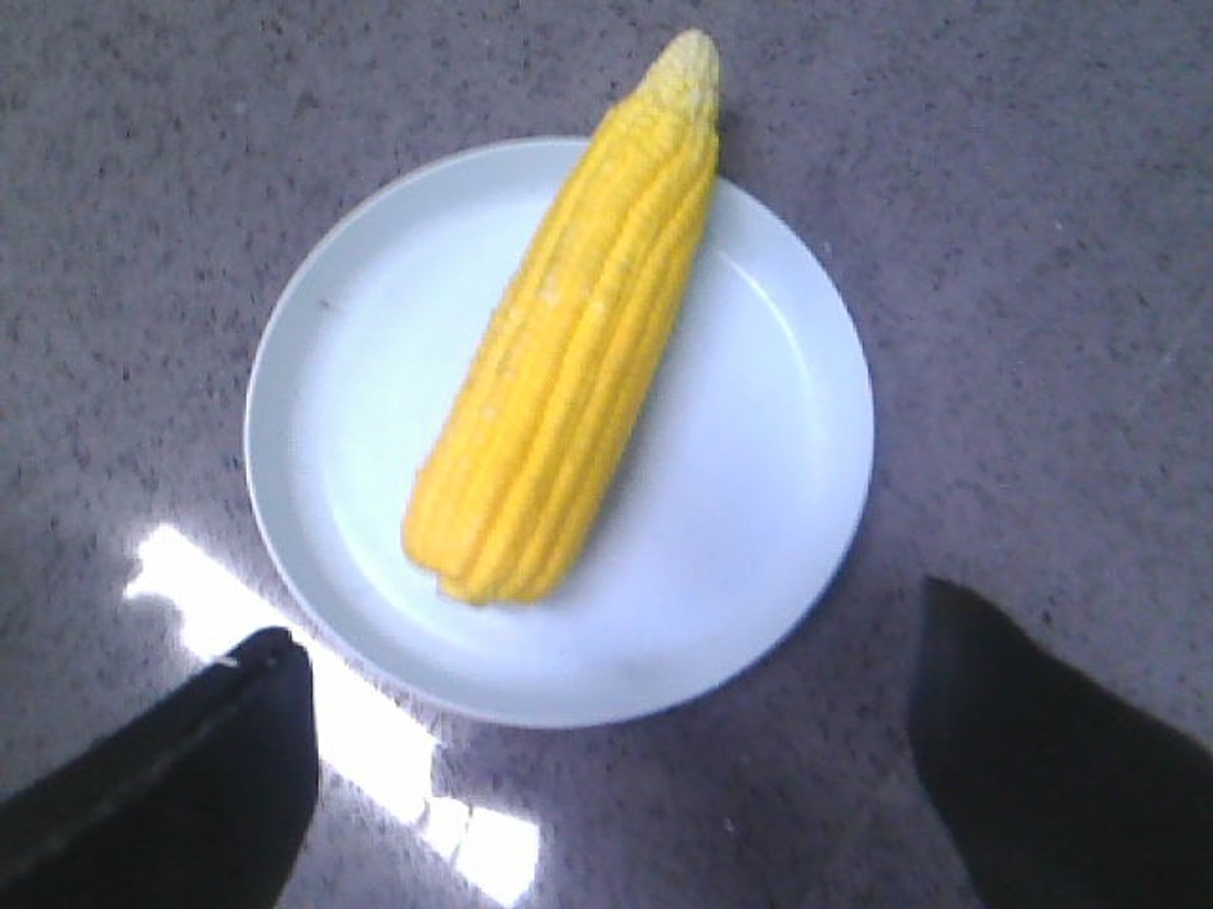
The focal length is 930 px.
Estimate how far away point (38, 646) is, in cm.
27.3
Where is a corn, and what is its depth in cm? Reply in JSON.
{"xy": [512, 483], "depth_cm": 24.0}
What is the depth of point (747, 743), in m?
0.272
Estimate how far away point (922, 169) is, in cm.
32.2
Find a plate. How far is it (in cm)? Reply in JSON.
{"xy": [726, 525], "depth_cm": 28.4}
